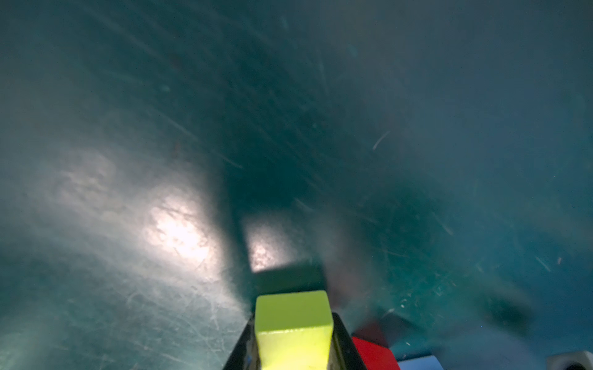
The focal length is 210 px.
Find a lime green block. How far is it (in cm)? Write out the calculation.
Pixel: (293, 316)
Edge pixels: (254, 330), (332, 330)
Apparent size = 332 − 254 = 78 px
Actual size ≈ 2.9 cm
Distance = focal length × actual size / apparent size = 210 × 2.9 / 78 = 7.8 cm
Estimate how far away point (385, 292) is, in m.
0.102
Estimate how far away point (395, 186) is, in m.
0.073
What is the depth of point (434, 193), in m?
0.077
